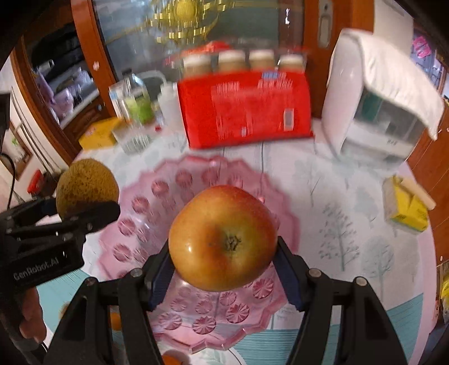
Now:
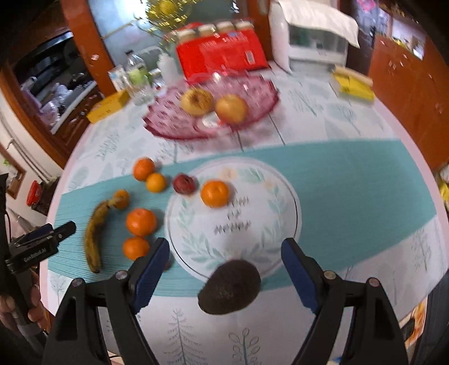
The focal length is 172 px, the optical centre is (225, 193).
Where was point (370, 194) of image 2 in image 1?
out of view
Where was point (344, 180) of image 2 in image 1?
out of view
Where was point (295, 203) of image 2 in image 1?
out of view
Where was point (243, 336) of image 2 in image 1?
out of view
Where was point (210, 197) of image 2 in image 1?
out of view
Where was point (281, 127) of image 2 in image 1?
hidden
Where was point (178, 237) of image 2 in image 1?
out of view
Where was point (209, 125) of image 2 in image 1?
hidden
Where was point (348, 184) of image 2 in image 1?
out of view
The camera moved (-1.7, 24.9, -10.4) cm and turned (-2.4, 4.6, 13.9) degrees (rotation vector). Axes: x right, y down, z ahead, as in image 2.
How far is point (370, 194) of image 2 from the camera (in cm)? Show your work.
Same point in image 1: out of view, so can't triangulate
Estimated depth ~ 21.9 cm
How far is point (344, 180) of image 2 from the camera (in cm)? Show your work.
Same point in image 1: out of view, so can't triangulate
Estimated depth ~ 24.1 cm
